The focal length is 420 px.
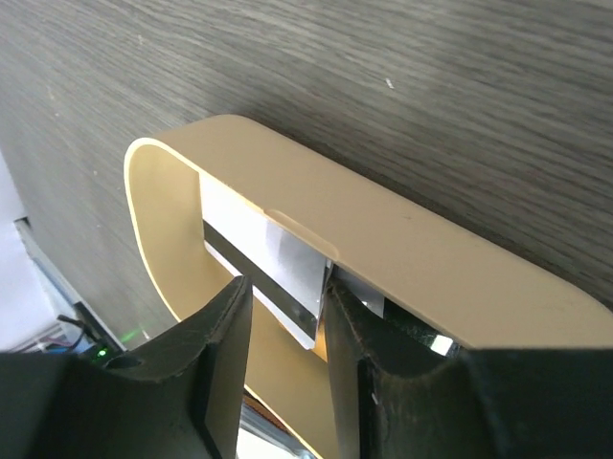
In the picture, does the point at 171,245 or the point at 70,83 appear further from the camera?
the point at 70,83

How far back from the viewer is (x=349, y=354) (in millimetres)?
84

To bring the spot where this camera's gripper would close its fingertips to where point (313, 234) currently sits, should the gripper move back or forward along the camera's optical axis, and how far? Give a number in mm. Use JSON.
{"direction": "back", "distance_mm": 42}

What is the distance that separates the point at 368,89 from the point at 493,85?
36 mm

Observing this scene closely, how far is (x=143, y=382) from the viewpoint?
45mm

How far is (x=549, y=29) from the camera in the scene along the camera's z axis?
0.089 meters

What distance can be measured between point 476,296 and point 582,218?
0.108 ft

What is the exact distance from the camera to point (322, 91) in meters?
0.136

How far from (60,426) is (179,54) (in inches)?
6.95

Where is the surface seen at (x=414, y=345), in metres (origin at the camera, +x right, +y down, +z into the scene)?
(0.022, 0.023, 0.083)

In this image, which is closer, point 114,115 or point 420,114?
point 420,114

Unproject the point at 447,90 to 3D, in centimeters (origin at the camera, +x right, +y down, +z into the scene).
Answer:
(3.7, -3.6, 10.9)

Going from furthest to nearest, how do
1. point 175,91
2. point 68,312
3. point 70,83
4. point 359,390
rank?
point 68,312
point 70,83
point 175,91
point 359,390

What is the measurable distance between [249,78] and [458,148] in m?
0.084

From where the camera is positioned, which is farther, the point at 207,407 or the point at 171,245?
the point at 171,245

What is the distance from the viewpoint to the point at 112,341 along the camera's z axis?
21.71 inches

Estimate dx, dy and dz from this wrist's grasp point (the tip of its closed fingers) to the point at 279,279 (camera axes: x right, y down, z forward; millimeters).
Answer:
(-3, 0, 15)

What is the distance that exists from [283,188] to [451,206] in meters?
0.050

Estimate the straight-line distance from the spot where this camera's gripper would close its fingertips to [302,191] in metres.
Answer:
0.041

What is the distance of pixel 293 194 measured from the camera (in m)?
0.121

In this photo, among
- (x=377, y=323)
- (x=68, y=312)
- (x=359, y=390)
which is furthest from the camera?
(x=68, y=312)

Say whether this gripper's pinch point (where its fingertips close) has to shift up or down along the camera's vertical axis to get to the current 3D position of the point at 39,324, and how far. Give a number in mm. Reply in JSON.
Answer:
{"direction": "down", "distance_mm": 174}

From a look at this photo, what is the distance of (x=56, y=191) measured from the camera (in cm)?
42.0

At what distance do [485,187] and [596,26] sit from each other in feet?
0.140

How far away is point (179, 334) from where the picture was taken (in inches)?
3.53

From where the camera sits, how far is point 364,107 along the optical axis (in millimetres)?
128

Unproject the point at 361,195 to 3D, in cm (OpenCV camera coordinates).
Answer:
(1.6, -1.0, 12.4)
